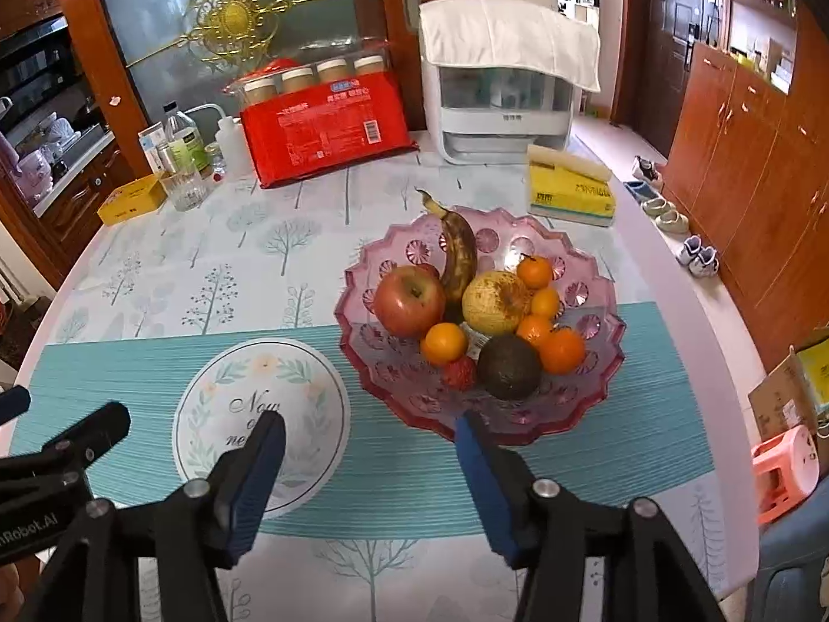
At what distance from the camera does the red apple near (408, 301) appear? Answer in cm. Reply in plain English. The red apple near (408, 301) is at a depth of 30.6 centimetres.
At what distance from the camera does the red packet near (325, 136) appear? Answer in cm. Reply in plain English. The red packet near (325, 136) is at a depth of 55.8 centimetres.
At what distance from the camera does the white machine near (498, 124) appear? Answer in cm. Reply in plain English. The white machine near (498, 124) is at a depth of 48.7 centimetres.
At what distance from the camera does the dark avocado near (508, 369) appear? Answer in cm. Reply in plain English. The dark avocado near (508, 369) is at a depth of 27.7 centimetres.
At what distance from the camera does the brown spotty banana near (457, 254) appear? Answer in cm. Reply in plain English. The brown spotty banana near (457, 254) is at a depth of 37.2 centimetres.
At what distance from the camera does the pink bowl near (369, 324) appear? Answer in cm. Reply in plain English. The pink bowl near (369, 324) is at a depth of 34.2 centimetres.
